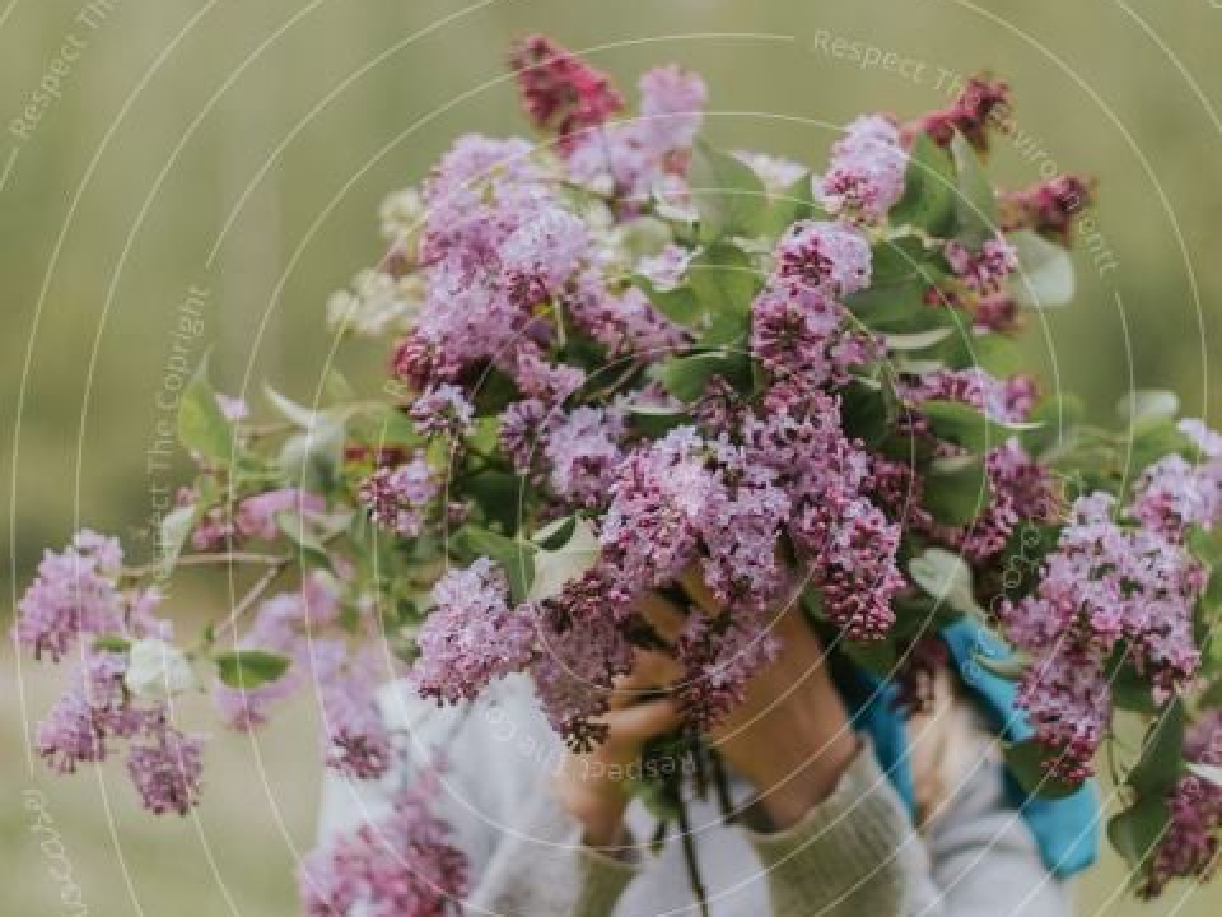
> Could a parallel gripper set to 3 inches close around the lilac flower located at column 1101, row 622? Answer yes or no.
No.
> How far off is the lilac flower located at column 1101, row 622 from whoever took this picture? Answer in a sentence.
From where the picture was taken, the lilac flower located at column 1101, row 622 is about 159.8 centimeters away.
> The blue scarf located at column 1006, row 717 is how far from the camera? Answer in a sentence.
Seen from the camera, the blue scarf located at column 1006, row 717 lies at a depth of 177.9 centimeters.
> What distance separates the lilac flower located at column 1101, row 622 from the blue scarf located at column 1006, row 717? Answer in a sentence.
Between the lilac flower located at column 1101, row 622 and the blue scarf located at column 1006, row 717, the distance is 19.2 centimeters.
